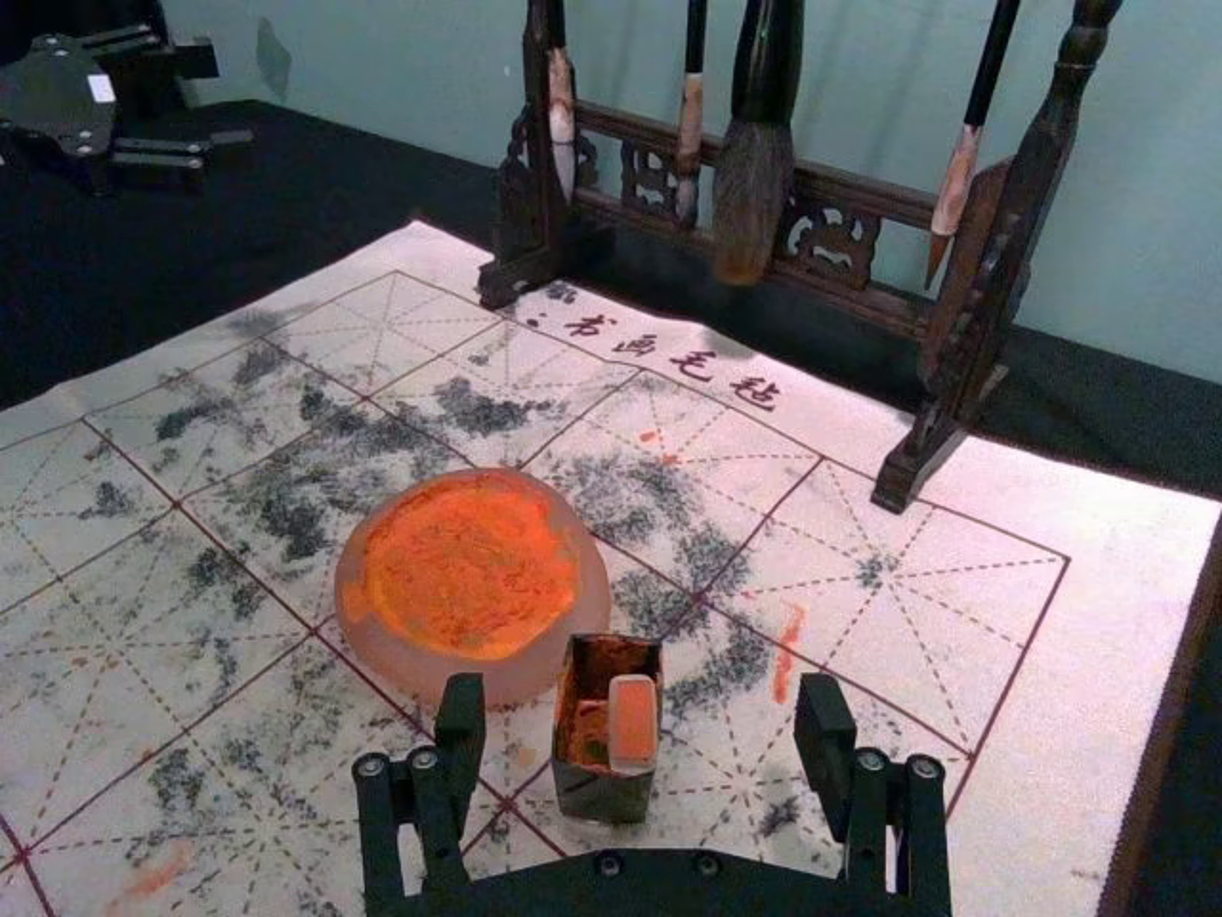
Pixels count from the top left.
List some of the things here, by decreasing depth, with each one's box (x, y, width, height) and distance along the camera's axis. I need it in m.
calligraphy brush: [548, 0, 27, 201]; 0.354 m
calligraphy brush: [676, 0, 30, 227]; 0.329 m
dark wooden brush stand: [479, 0, 644, 512]; 0.312 m
calligraphy brush: [712, 0, 92, 285]; 0.291 m
round orange ink paste dish: [336, 468, 275, 239]; 0.259 m
calligraphy brush: [926, 0, 94, 288]; 0.254 m
white calligraphy felt mat: [0, 224, 1218, 693]; 0.235 m

